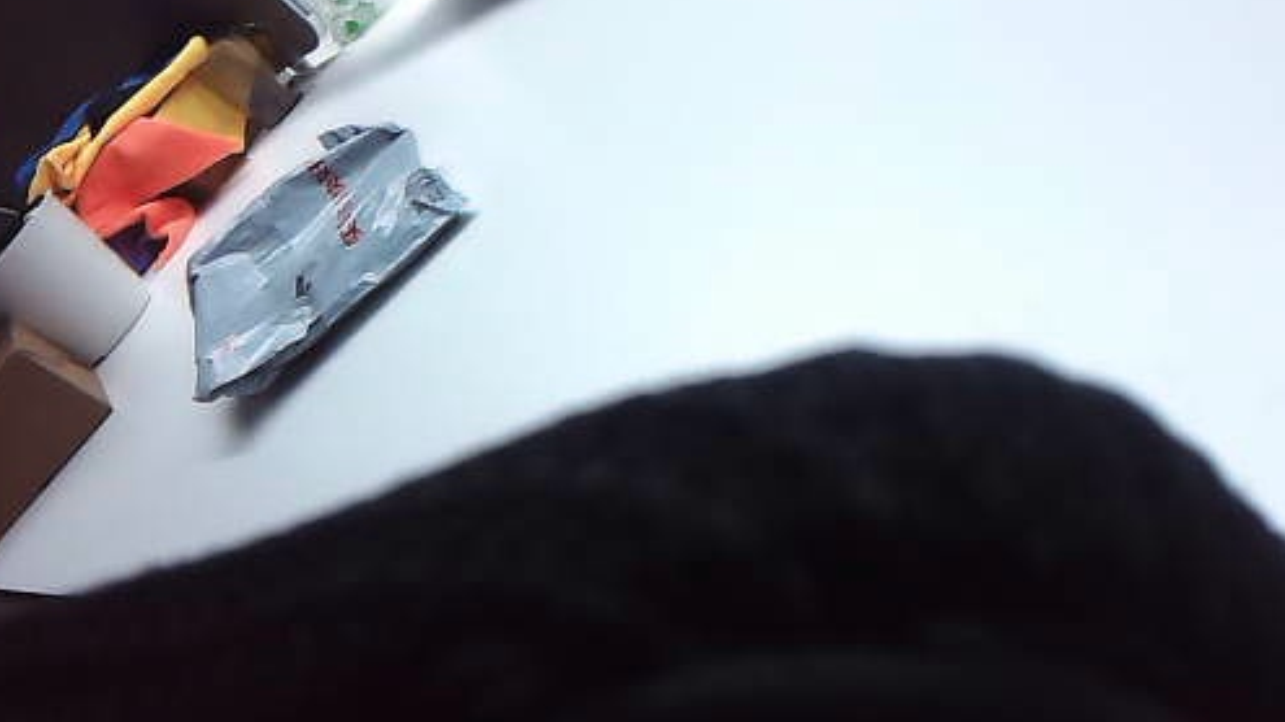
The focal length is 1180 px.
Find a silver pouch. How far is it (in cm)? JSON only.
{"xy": [315, 253], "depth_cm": 86.5}
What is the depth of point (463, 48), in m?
1.143
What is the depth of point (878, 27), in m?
0.610
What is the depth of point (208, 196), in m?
1.595
